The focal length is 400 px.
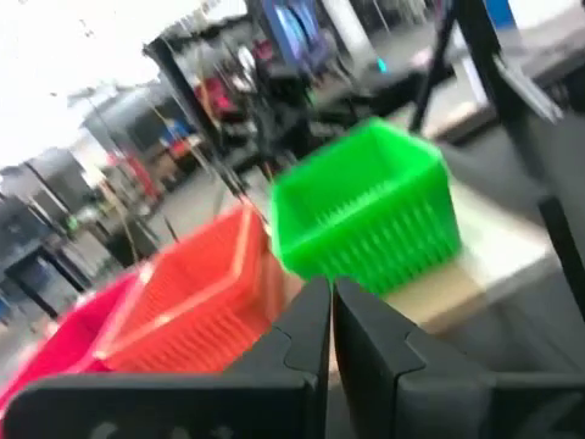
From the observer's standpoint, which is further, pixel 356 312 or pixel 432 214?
pixel 432 214

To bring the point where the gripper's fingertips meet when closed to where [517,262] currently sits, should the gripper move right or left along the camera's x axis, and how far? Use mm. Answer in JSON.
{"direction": "right", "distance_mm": 120}

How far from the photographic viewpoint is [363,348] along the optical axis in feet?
0.24

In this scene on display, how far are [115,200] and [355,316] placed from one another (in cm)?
412.0

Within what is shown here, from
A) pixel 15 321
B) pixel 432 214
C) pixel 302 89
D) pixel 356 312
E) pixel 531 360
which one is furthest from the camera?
pixel 15 321

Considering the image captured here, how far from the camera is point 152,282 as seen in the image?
1.142 feet

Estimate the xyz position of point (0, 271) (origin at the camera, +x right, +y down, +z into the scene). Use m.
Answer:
(-2.618, 0.465, 3.513)

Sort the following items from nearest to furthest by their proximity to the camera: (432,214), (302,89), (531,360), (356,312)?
(356,312) → (432,214) → (531,360) → (302,89)

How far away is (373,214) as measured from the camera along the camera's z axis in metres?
0.23

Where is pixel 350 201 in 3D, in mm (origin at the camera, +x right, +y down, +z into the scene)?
(54, -16, 371)

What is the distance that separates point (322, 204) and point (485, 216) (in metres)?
0.14

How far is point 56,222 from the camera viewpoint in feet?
11.99

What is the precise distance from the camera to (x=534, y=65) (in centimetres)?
76.8

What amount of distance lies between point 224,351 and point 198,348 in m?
0.02

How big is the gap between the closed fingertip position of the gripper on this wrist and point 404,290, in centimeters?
16.9

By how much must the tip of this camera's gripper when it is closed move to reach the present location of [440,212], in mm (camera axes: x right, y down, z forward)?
(81, -24, 133)

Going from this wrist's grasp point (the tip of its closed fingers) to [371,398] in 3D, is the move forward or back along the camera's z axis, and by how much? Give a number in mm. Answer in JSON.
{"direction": "back", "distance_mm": 40}

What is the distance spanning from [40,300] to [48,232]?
2.044ft

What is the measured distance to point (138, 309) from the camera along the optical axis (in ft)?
1.03

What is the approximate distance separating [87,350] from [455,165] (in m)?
0.39

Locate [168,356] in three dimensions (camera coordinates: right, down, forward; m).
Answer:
(-0.083, 0.092, 0.264)

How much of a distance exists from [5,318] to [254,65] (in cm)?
413.2

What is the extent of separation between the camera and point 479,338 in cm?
38.0

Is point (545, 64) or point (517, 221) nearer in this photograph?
point (517, 221)

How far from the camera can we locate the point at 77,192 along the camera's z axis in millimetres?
3726

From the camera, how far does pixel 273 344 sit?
0.07 meters

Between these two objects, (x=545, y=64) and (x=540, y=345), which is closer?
(x=540, y=345)
